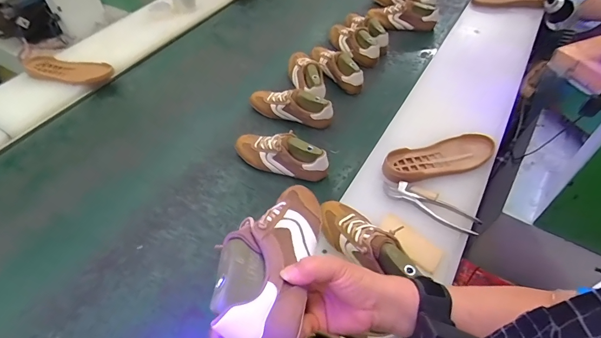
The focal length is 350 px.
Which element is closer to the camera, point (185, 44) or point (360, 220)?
point (360, 220)

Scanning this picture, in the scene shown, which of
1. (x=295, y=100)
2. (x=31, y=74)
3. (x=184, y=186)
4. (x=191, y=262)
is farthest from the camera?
(x=31, y=74)

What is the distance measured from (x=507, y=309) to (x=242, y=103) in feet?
2.896

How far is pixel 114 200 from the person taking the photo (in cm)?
80.1

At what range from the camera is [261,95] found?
1008mm

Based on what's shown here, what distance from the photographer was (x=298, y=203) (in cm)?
44.8

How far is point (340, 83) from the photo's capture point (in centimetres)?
105.7

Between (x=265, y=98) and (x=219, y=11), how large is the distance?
632 mm

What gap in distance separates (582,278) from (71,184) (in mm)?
1173

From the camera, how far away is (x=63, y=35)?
1261 mm

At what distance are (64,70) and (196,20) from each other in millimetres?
506

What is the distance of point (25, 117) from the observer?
0.969 m

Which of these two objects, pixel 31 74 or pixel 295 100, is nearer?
pixel 295 100

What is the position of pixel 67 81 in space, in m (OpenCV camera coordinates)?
(-0.727, -0.273, 1.059)

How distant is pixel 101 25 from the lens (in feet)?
4.181

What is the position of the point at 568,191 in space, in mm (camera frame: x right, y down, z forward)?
(522, 43, 715)

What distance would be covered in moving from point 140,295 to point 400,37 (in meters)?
1.141

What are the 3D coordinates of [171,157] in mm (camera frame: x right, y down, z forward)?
(-336, -30, 900)

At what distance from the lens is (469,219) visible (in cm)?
70.6

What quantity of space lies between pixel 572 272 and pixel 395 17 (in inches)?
37.81

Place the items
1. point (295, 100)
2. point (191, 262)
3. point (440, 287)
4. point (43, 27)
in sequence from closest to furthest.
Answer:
point (440, 287) < point (191, 262) < point (295, 100) < point (43, 27)

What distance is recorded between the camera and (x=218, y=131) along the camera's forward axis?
986 mm
